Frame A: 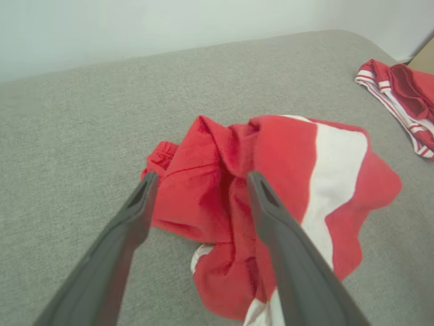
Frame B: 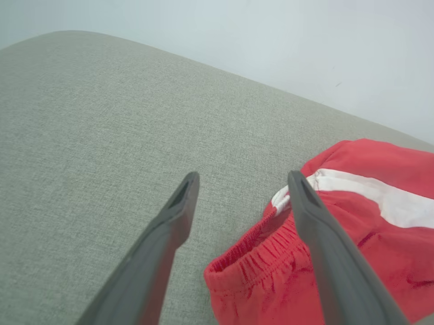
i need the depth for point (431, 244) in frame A It's 25.2 cm away.
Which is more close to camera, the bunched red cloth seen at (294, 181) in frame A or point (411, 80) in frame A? The bunched red cloth seen at (294, 181) in frame A, it seems.
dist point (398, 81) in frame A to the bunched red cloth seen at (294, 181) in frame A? They're about 35.4 cm apart.
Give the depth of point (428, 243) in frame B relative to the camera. Depth: 16.4 cm.
